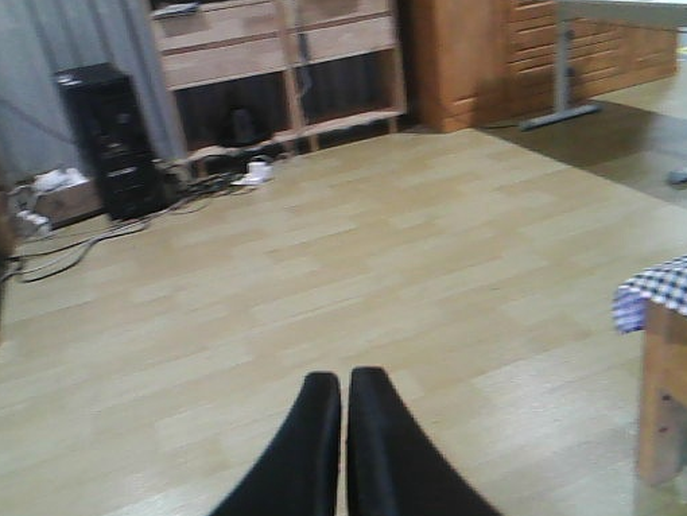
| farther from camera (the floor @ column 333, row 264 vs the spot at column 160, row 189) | the spot at column 160, row 189 |
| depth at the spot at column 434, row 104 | 3.5 m |
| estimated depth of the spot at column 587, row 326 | 1.8 m |
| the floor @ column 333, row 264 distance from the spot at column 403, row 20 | 1.8 m |
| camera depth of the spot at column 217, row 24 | 3.0 m |
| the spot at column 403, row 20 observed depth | 3.5 m |
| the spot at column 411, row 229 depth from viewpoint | 2.4 m |
